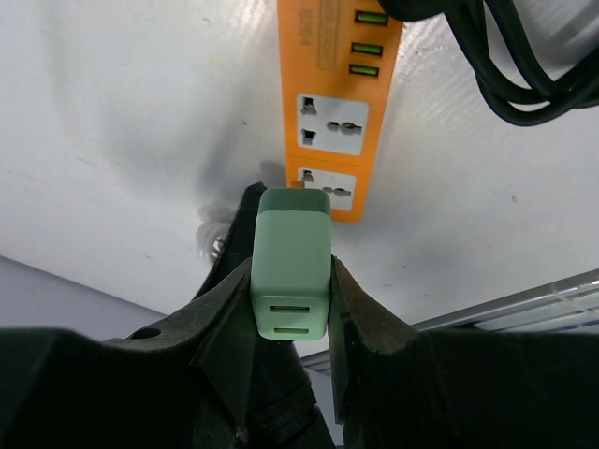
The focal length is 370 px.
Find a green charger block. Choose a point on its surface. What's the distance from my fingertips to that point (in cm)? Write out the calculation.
Where the fingertips would meet: at (293, 268), depth ≈ 14.9 cm
Green charger block: at (294, 226), depth ≈ 12.6 cm
Ahead = object depth − fingertip depth = 12.6 − 14.9 = -2.3 cm
Right of the fingertips ≈ 0.1 cm
Down from the fingertips ≈ -1.7 cm
Distance = √(ahead² + right² + down²) = √((-2.3)² + 0.1² + (-1.7)²) = 2.9 cm
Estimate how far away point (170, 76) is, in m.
0.21
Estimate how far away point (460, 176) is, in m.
0.23
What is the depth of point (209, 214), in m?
0.33
